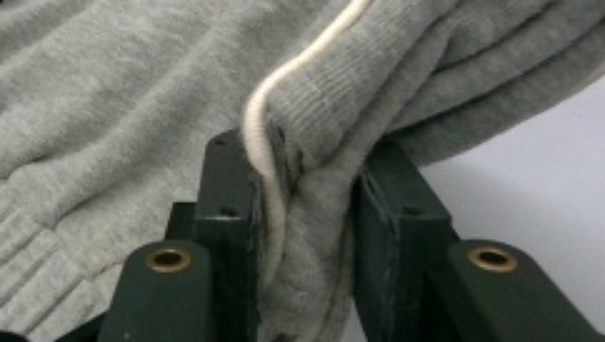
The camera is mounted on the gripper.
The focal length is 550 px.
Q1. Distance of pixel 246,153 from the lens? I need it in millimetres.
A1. roughly 90 millimeters

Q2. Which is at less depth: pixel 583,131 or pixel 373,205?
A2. pixel 373,205

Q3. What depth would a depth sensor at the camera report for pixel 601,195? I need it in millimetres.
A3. roughly 212 millimeters

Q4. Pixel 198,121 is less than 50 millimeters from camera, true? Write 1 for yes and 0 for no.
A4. 0

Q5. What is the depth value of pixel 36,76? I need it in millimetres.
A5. roughly 146 millimeters

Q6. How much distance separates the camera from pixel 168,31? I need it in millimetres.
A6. roughly 124 millimeters

